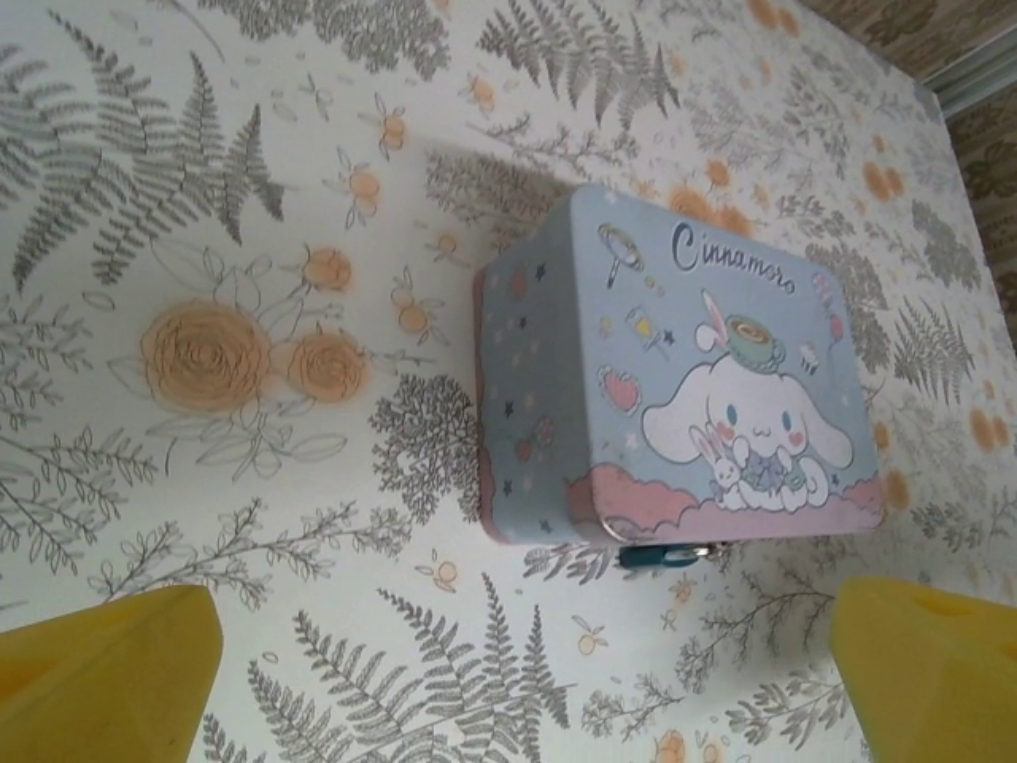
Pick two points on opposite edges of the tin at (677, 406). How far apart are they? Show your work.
Real span ≈ 12.7 cm
Edges: (667, 211), (684, 542)
Span in the image = √((684 - 667)² + (542 - 211)²) = 331 px
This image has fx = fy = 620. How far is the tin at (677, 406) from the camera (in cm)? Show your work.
Depth = focal length × real span / span in the image = 620 × 12.7 / 331 = 23.8 cm
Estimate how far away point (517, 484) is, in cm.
23.1
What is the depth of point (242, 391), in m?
0.214
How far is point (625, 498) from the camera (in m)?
0.197
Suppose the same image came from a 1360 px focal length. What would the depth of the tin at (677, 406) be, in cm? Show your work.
Depth = focal length × real span / span in the image = 1360 × 12.7 / 331 = 52.2 cm
